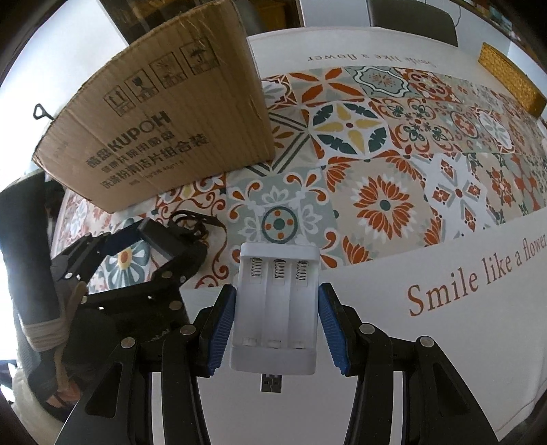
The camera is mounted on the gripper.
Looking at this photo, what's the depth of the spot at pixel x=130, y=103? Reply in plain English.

The camera depth at the spot at pixel x=130, y=103 is 97 mm.

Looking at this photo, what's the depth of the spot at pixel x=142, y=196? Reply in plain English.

The camera depth at the spot at pixel x=142, y=196 is 207 mm.

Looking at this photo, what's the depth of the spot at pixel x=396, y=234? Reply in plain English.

The camera depth at the spot at pixel x=396, y=234 is 152 mm.

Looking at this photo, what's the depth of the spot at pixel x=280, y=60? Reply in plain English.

The camera depth at the spot at pixel x=280, y=60 is 278 mm.

